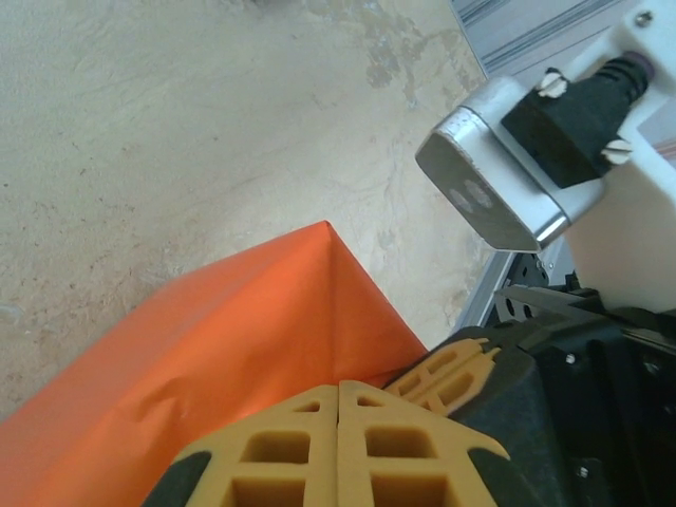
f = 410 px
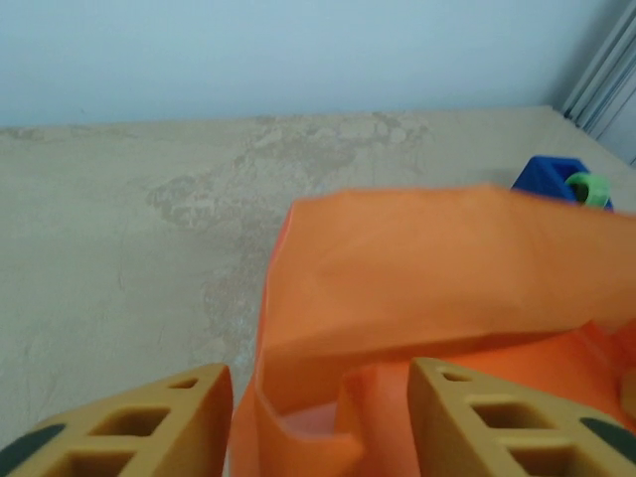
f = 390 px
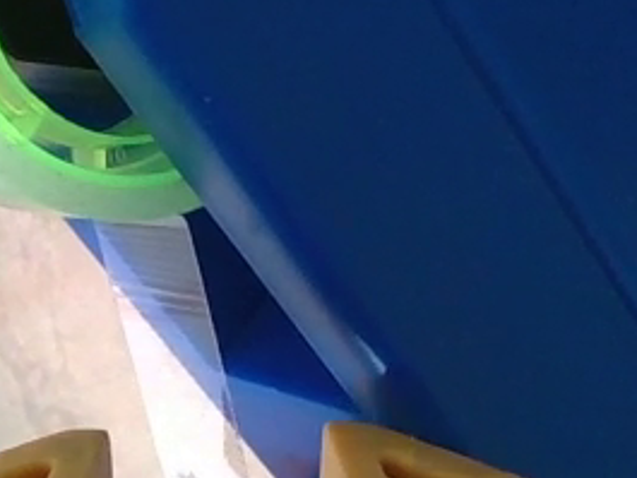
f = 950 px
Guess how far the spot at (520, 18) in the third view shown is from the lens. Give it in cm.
8.4
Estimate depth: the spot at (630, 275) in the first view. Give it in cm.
10.6
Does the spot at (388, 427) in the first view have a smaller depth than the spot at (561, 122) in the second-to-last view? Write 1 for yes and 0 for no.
1
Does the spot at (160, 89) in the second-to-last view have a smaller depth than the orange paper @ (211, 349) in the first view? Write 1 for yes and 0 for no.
0
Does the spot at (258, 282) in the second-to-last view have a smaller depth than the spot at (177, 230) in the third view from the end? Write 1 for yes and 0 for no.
0
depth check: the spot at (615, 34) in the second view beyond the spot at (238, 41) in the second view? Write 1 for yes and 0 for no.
1
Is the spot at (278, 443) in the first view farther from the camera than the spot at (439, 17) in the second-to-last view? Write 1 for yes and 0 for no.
0
